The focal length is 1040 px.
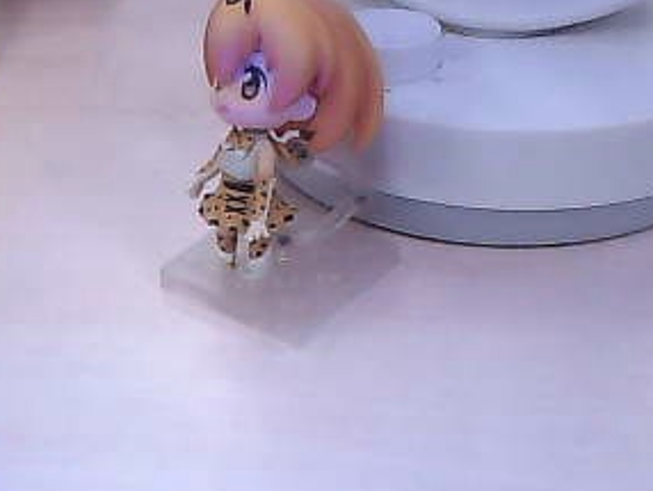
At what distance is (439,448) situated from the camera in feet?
0.957

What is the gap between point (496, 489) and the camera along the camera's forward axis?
280 mm

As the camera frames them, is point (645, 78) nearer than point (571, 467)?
No

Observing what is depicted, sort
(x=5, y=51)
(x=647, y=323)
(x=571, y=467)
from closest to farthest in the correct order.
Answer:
(x=571, y=467) → (x=647, y=323) → (x=5, y=51)

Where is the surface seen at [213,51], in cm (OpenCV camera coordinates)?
(-3.4, -5.8, 31.5)

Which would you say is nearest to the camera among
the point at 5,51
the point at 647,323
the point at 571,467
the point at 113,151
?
the point at 571,467

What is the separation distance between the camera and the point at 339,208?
1.275 ft

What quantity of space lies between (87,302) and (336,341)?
0.086 meters

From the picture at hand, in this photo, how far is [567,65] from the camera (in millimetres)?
381

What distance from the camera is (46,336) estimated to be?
0.331 m

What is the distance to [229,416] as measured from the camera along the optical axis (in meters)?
0.301

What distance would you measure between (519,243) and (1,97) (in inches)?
9.97

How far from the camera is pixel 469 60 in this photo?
0.384 metres

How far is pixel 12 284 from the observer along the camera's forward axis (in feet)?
1.167

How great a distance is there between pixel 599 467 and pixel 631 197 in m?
0.113

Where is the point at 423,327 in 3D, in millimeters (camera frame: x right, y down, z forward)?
(31, 27, 338)

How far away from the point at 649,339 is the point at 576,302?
26 millimetres

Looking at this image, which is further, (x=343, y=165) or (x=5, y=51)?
(x=5, y=51)

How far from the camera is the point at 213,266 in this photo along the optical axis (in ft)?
1.169

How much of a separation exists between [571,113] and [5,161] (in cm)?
22.7

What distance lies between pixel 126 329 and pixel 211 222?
0.147 feet

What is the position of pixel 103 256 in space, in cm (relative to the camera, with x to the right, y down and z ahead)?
(-8.0, 0.4, 37.1)

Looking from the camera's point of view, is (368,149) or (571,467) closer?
(571,467)
